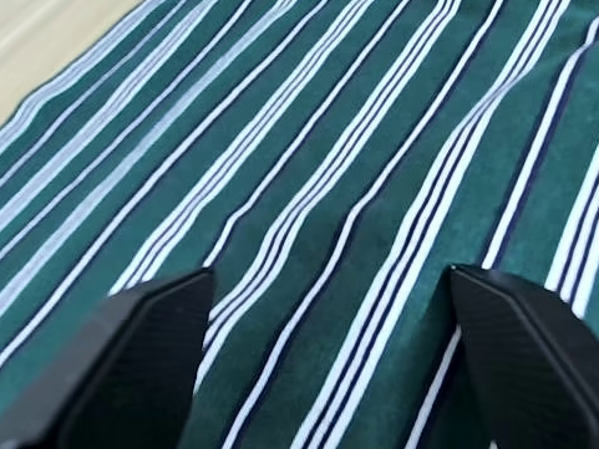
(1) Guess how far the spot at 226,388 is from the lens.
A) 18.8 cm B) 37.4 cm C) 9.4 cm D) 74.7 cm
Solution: C)
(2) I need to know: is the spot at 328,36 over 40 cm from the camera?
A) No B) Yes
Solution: A)
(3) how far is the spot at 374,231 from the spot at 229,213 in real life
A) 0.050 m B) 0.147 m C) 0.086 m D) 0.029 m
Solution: A)
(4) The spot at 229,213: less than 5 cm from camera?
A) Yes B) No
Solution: B)
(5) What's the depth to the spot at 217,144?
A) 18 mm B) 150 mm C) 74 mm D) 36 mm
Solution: B)
